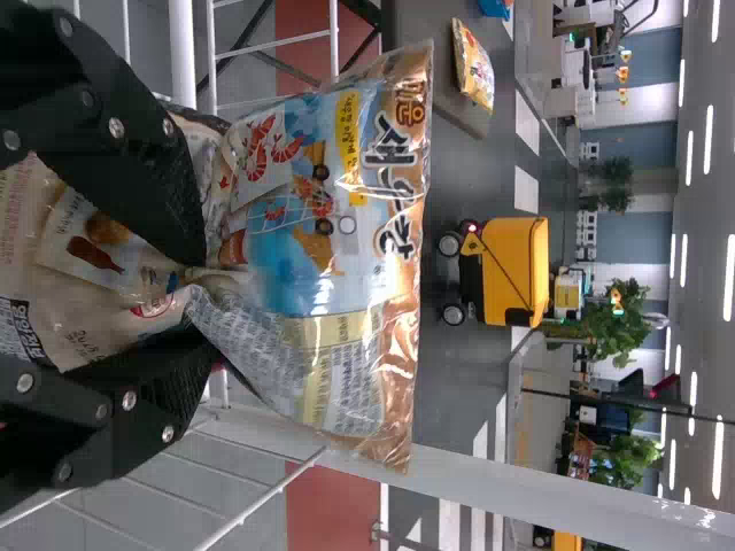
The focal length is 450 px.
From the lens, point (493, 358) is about 473.2 centimeters away.
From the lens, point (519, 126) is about 558.1 centimeters away.
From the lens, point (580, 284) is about 704.6 centimeters away.
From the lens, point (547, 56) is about 556.9 centimeters away.
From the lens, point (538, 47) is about 554.8 centimeters away.
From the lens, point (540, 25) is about 558.9 centimeters away.
